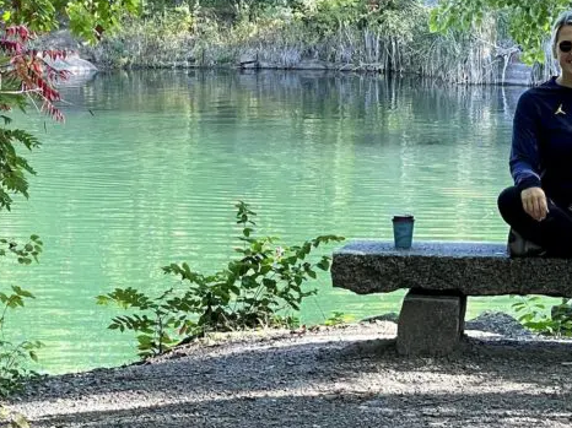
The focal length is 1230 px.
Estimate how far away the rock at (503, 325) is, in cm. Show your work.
Endpoints: (465, 323), (532, 332)
Physical span ≈ 35.7 cm
Apparent span = √((532 - 465)² + (332 - 323)²) = 68 px
Distance from the camera = focal length × physical span / apparent span = 1230 × 35.7 / 68 = 645.8 cm
